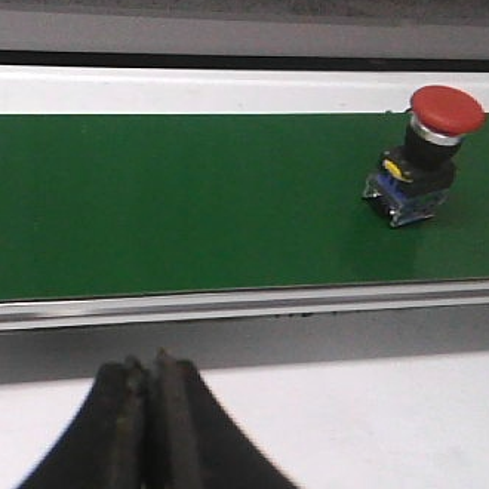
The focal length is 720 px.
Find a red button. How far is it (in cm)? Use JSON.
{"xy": [445, 108], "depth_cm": 37.8}
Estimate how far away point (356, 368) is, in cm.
43.4
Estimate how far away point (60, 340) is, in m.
0.425
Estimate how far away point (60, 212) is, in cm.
39.9
